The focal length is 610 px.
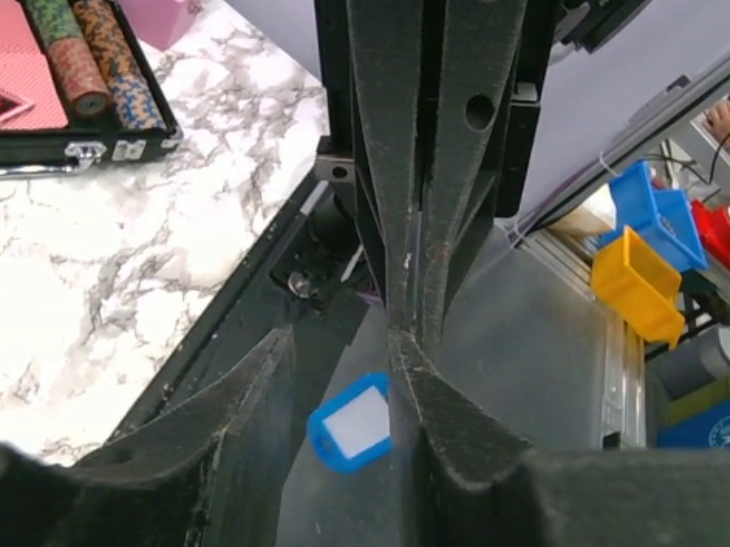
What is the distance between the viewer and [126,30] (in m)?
0.64

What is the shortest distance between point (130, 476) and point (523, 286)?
2.877 ft

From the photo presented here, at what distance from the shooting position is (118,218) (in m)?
0.56

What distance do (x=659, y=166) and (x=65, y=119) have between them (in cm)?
121.3

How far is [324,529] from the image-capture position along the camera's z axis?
0.53 meters

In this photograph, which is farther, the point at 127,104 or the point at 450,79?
the point at 127,104

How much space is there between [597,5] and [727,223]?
1162 millimetres

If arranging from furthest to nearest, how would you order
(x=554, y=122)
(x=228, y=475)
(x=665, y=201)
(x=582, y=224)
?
(x=665, y=201)
(x=582, y=224)
(x=554, y=122)
(x=228, y=475)

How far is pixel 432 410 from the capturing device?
3.75 inches

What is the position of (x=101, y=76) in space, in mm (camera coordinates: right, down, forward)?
(-256, -191, 583)

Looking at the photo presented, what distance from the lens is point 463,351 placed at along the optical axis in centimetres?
74.9

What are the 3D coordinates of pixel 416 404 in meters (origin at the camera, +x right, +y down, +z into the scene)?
(0.008, 0.021, 0.098)

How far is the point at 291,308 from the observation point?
629 millimetres

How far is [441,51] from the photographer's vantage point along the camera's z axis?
170mm

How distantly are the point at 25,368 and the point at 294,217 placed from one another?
332 millimetres

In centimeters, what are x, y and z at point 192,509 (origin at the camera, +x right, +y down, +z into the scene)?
(-2.0, 2.7, 6.9)

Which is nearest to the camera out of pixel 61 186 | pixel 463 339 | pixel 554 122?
pixel 61 186

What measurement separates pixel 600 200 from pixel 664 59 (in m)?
0.32

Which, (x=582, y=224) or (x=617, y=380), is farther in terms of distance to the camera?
(x=582, y=224)

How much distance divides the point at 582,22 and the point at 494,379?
429 millimetres

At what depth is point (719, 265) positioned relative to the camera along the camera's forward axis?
1424 millimetres

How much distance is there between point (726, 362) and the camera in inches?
99.80

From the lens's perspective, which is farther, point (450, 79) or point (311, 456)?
point (311, 456)
